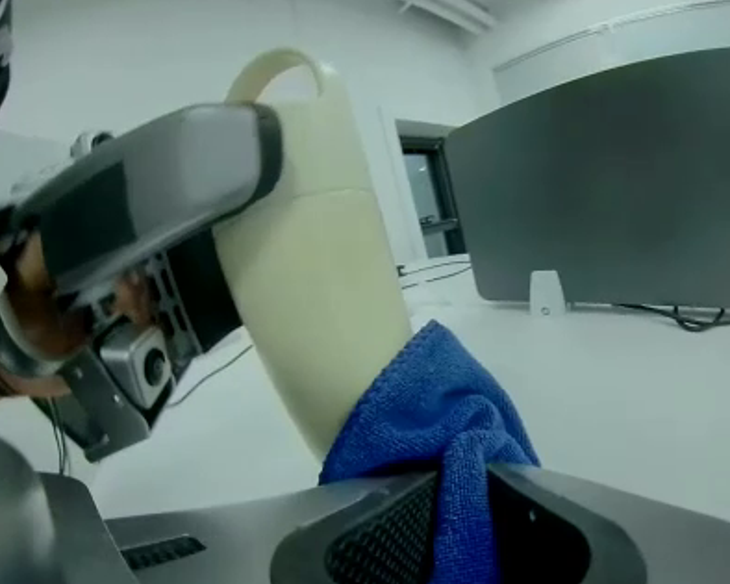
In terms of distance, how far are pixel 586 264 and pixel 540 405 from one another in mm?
189

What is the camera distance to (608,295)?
234 mm

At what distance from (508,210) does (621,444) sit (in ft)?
0.943

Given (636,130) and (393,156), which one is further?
(393,156)

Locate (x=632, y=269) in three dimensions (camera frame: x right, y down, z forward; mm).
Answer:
(268, -32, 201)

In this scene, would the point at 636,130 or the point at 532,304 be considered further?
the point at 532,304

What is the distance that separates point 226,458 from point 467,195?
1.370 ft

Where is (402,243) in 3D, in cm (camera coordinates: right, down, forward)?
(26.4, -35.1, 202.9)

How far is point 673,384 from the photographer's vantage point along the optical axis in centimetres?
11.0

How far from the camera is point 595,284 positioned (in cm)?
24.5

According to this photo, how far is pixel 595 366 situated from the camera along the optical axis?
173 mm

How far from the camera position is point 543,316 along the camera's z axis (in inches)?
12.08

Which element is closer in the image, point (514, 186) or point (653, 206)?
point (653, 206)

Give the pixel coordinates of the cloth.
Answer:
(432, 412)

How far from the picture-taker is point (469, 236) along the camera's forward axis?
0.380 metres

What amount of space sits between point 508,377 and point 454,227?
8.901ft

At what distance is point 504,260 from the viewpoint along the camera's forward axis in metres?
0.347

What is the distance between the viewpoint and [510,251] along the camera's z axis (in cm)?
33.3
